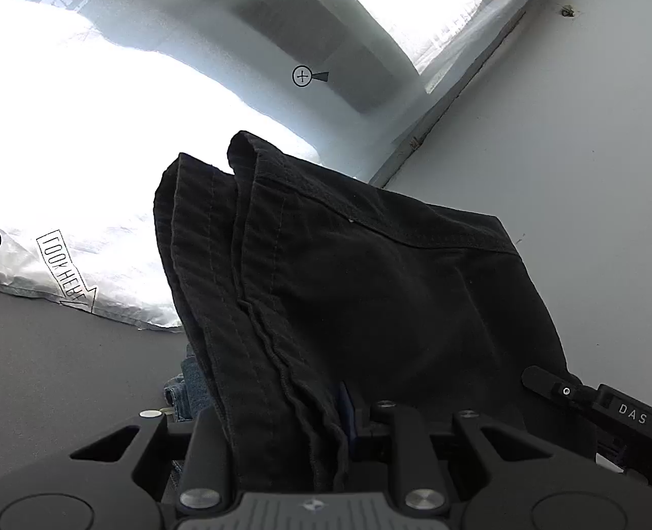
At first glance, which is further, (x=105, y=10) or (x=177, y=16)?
(x=177, y=16)

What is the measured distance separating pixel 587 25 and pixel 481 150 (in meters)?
0.331

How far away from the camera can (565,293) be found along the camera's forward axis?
1.317 ft

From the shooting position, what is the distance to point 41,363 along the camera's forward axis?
0.350 meters

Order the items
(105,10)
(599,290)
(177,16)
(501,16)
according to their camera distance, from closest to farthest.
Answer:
(105,10) < (177,16) < (599,290) < (501,16)

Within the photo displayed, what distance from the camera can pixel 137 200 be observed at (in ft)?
1.490

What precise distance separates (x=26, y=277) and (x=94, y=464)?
496 millimetres

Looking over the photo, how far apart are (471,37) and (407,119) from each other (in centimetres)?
17.7

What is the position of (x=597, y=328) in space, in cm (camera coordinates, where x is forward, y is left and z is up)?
(36.2, -31.7, -6.6)

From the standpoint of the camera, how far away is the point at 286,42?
0.404 meters

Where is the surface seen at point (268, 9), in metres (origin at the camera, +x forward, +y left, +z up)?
(0.366, 0.062, 0.294)

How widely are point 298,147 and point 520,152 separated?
31.6 centimetres

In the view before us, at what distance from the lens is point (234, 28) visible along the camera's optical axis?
36.5 centimetres

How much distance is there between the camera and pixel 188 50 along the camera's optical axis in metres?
0.358

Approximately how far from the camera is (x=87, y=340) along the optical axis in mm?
435

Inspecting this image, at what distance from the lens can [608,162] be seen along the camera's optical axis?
0.395 metres

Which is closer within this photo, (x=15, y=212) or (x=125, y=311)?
(x=15, y=212)

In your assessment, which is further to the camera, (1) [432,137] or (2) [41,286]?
(1) [432,137]

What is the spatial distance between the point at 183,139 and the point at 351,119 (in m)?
0.232

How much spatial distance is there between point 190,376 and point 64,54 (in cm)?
38.1

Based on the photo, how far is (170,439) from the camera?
86 millimetres

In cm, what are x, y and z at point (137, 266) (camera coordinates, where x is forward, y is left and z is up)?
(50.8, 27.0, 0.2)

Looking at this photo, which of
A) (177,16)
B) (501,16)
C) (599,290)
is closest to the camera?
(177,16)
